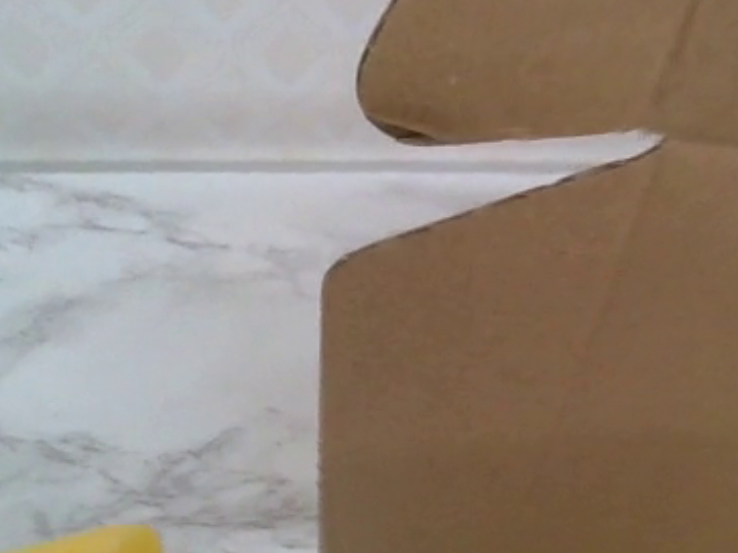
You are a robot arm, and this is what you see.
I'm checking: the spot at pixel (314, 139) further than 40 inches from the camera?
No.
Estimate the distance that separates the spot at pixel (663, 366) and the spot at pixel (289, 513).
~7.4 inches.
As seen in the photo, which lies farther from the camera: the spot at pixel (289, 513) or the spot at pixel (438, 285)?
The spot at pixel (289, 513).
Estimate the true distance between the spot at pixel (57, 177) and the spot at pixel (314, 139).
~5.3 inches.
